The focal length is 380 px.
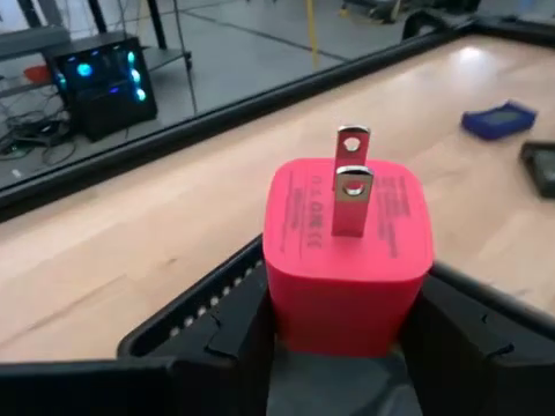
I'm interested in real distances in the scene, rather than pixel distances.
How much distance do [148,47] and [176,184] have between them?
129.29 inches

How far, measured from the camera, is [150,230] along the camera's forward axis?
0.898 ft

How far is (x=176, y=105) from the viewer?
2.60 meters

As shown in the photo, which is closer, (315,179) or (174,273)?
(315,179)

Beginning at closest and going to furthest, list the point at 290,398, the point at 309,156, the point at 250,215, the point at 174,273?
the point at 290,398
the point at 174,273
the point at 250,215
the point at 309,156

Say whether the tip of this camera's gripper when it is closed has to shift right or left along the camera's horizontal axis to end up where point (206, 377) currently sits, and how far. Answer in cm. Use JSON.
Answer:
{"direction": "left", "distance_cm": 2.5}

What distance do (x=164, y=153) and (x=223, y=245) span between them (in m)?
0.14

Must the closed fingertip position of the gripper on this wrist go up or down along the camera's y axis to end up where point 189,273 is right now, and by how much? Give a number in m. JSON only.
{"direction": "down", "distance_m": 0.021}

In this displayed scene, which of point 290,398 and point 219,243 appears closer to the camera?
point 290,398

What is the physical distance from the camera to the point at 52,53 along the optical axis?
6.828ft

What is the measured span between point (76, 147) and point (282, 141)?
219.8 cm

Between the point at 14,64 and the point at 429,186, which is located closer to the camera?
the point at 429,186

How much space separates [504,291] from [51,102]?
3.01 metres

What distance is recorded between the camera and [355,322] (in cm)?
8.4

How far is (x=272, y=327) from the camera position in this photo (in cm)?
8.9

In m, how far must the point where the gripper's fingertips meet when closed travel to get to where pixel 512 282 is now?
0.16

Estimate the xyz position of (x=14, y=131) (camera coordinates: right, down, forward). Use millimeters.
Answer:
(-1599, -468, 2351)

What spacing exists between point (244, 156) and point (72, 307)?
7.26 inches

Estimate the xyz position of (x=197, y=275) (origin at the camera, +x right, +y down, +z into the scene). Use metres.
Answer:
(-0.050, 0.042, 0.237)

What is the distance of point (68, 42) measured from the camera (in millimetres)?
2219

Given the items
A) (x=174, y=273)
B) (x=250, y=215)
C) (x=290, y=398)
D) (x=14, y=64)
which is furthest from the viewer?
(x=14, y=64)

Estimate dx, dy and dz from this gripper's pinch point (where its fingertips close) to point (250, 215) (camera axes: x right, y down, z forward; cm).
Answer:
(-3.6, -1.5, 17.0)

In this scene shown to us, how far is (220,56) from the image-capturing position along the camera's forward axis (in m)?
3.33

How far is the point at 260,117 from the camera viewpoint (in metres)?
0.40

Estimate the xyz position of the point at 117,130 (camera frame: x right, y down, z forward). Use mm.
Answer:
(-992, -484, 2377)

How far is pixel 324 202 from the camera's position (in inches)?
3.34

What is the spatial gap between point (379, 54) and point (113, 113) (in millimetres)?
2186
